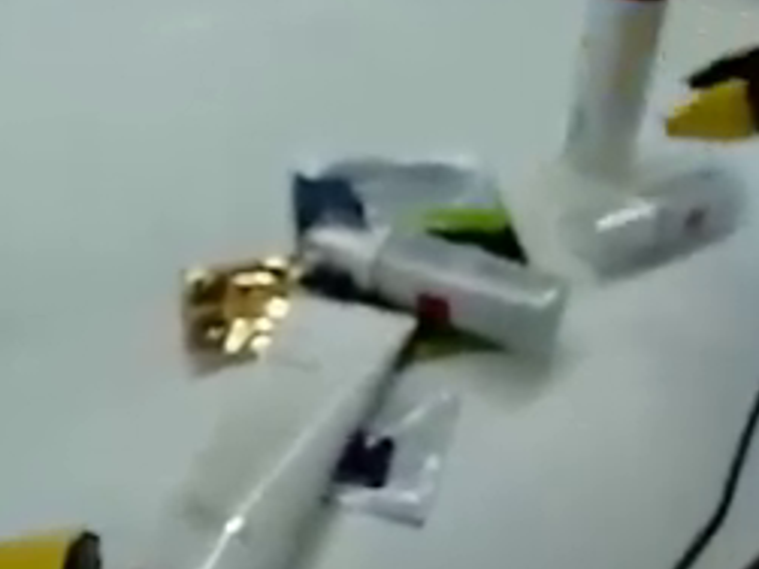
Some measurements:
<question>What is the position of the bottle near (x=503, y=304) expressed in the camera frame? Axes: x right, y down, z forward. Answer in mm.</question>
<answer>(30, 17, 269)</answer>
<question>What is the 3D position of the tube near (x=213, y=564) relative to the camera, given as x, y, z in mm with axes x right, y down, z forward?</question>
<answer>(-69, 95, 179)</answer>
